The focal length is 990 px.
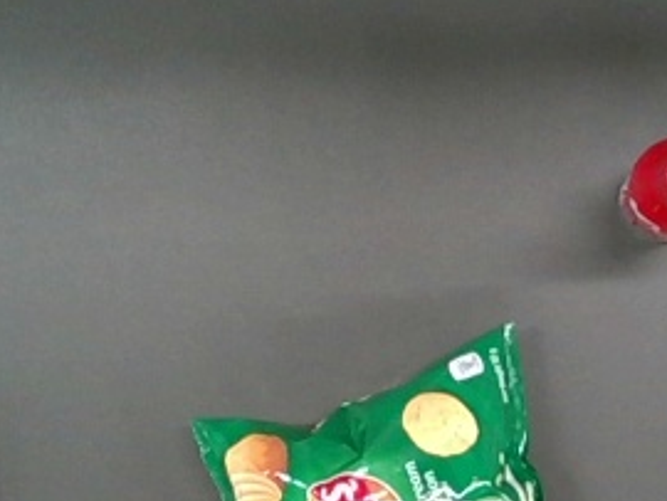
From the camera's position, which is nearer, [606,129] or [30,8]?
[606,129]

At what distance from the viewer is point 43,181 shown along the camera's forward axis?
644 mm

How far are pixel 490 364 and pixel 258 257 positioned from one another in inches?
6.35

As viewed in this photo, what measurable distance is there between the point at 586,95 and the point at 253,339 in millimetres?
254

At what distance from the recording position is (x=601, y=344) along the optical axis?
1.909 feet

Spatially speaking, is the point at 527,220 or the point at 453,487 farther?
the point at 527,220

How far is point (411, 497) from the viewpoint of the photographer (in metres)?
0.522

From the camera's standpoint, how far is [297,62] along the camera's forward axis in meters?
0.619

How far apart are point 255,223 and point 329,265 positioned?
0.170 ft

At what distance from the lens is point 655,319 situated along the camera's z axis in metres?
0.577

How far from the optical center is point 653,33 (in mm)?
583

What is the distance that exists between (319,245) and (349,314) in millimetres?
46

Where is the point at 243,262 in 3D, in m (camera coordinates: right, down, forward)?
(-0.054, 0.008, 0.622)

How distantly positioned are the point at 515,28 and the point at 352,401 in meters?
0.248

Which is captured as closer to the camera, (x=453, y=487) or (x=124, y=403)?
(x=453, y=487)

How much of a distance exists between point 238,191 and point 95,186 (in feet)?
0.283

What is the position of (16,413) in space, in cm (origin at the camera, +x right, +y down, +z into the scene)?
(-19.2, 10.2, 64.4)

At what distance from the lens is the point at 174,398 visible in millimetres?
628

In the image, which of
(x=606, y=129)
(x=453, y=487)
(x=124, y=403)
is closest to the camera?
(x=453, y=487)

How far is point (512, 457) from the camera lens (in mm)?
538

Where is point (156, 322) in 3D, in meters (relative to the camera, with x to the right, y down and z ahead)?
(-0.106, 0.045, 0.630)

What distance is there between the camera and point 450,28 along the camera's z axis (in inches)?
23.77

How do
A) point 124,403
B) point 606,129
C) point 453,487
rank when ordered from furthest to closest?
1. point 124,403
2. point 606,129
3. point 453,487
